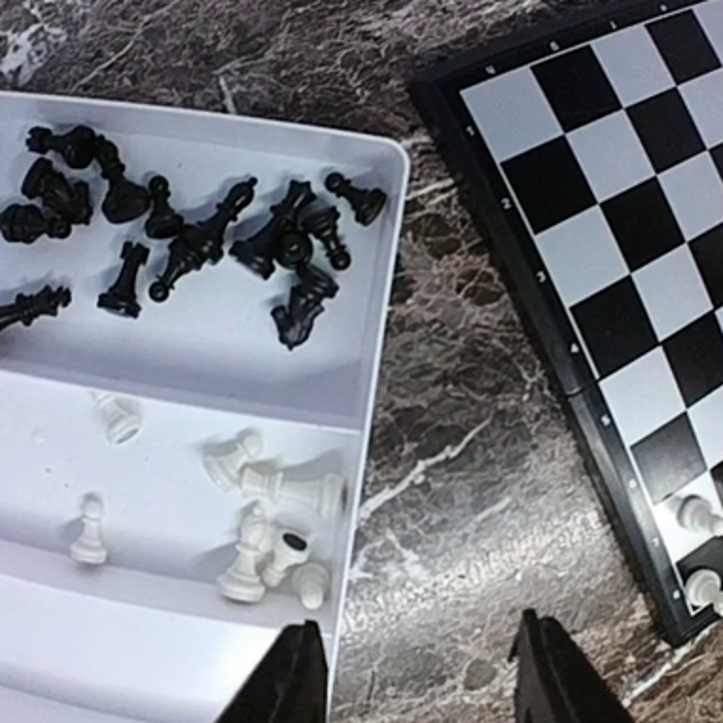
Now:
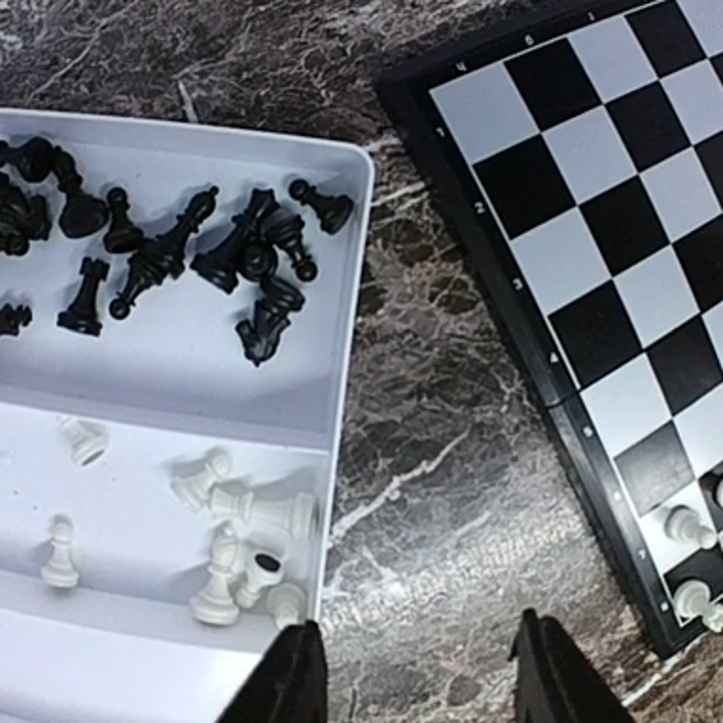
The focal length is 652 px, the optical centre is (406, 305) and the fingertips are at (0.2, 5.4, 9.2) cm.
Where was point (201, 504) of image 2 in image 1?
[232, 483]
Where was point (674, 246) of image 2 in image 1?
[690, 245]
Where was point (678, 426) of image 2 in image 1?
[691, 418]
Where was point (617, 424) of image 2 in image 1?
[634, 414]
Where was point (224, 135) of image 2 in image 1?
[263, 127]
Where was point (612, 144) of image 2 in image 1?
[631, 146]
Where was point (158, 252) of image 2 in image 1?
[198, 238]
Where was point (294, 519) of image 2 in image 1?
[322, 499]
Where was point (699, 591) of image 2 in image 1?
[710, 580]
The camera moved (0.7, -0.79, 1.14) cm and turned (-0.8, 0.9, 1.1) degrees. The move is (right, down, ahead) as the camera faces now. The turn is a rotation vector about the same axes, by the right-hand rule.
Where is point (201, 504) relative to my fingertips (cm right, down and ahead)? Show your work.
Same point in image 1: (232, 483)
Lens distortion: too large to triangulate
Depth ~ 22.7 cm
Right of the camera ~ -7.6 cm
Down from the camera ~ 7.4 cm
Offset = (right, down, depth) - fingertips = (-7.6, 7.4, 22.7) - (0.2, 5.4, 9.2) = (-7.8, 2.0, 13.5) cm
Between the fingers? no
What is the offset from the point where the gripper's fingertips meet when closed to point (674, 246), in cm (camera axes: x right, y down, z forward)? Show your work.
Same point in image 1: (690, 245)
Lens distortion: too large to triangulate
Depth ~ 25.1 cm
Right of the camera ~ 11.0 cm
Down from the camera ~ -2.4 cm
Offset = (right, down, depth) - fingertips = (11.0, -2.4, 25.1) - (0.2, 5.4, 9.2) = (10.8, -7.8, 15.9) cm
Between the fingers? no
